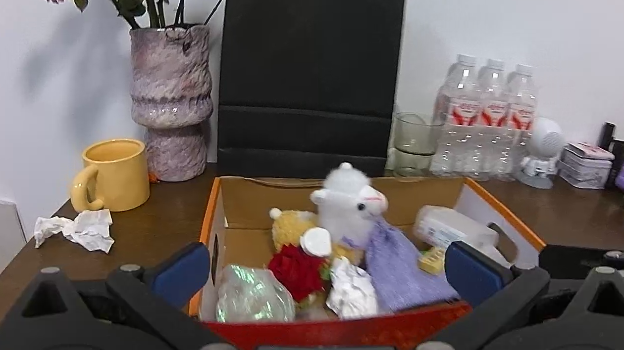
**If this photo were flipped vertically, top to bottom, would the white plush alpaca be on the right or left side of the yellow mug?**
right

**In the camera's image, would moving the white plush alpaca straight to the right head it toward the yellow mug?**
no

